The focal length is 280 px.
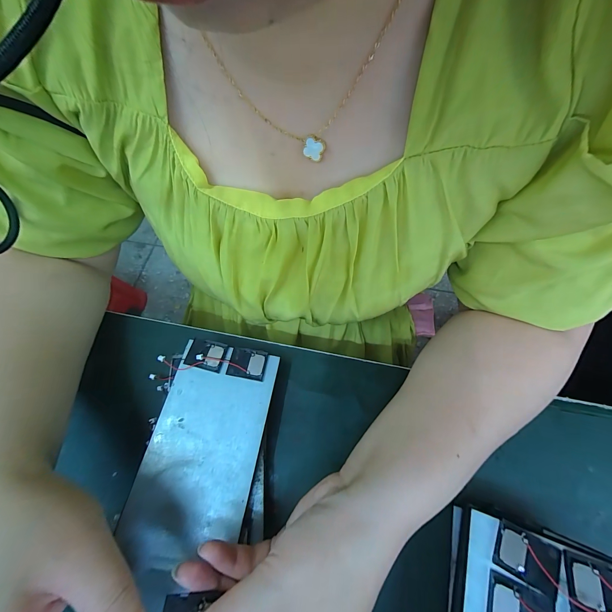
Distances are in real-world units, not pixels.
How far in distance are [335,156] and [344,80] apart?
3.6 cm

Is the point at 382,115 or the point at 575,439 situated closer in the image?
the point at 382,115

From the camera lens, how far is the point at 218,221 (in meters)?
0.19

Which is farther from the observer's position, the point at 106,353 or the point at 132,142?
the point at 106,353

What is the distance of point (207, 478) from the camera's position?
19.8 cm

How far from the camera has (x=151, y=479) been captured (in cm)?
19.5

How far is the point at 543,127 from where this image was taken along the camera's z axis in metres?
0.12

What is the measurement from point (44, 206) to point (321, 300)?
0.687 feet

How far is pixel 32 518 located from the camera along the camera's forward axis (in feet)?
0.42

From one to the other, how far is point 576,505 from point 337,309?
239 mm

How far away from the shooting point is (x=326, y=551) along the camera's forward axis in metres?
0.13

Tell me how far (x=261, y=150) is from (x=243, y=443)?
0.20m

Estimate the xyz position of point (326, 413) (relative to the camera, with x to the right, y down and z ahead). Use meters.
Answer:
(0.018, 0.094, 0.242)

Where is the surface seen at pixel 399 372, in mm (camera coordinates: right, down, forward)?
(84, 59, 248)

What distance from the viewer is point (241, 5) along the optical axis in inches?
2.82

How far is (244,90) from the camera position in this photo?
0.16 meters

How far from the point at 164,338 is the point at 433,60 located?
285 millimetres

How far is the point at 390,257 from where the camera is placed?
0.605 ft

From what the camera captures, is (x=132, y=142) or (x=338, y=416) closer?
(x=132, y=142)

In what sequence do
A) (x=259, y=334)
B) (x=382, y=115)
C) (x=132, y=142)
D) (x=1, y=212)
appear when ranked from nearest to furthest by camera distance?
(x=382, y=115), (x=132, y=142), (x=1, y=212), (x=259, y=334)

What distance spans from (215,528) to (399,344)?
12.63 inches

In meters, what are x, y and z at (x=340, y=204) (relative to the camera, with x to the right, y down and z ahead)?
(0.021, -0.061, 0.169)

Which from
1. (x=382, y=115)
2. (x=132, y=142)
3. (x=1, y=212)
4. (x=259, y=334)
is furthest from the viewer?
(x=259, y=334)
